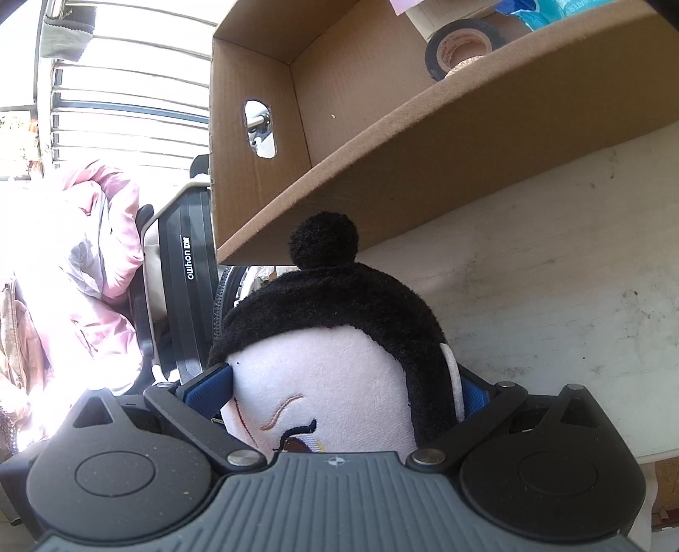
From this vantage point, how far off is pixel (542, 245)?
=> It's roughly 152 mm from the lens.
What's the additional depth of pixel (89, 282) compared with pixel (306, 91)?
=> Estimated 71 mm.
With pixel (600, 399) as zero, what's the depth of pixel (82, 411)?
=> Looks like -65 mm.
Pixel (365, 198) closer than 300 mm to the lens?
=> Yes.
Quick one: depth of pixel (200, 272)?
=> Around 517 mm.
